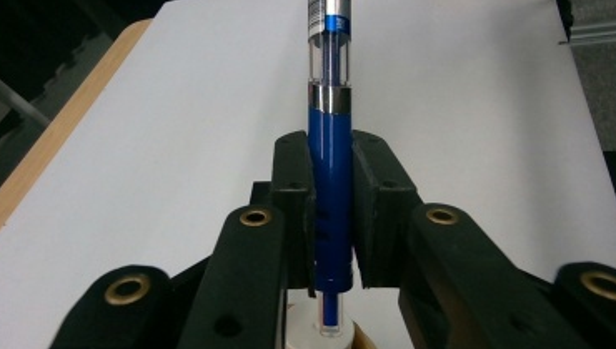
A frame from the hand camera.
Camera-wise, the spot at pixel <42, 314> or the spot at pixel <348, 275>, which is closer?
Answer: The spot at pixel <348, 275>.
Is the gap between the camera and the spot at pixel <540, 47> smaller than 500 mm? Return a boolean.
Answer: True
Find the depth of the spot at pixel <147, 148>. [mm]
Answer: 358 mm.
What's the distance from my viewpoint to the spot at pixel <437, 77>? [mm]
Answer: 296 mm.
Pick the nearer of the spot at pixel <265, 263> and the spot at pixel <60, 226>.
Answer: The spot at pixel <265, 263>.
